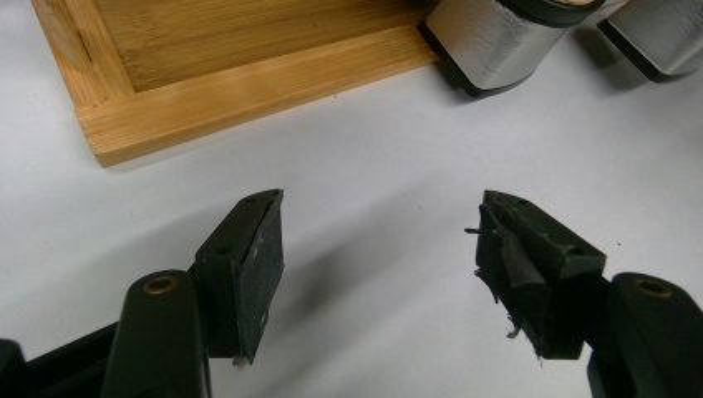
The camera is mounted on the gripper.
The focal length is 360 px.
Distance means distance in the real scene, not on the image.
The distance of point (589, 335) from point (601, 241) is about 14 cm.
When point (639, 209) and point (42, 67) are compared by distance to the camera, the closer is point (42, 67).
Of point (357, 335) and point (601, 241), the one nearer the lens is point (357, 335).
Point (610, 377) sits 6 cm from the camera.
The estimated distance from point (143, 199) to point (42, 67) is 7 cm.
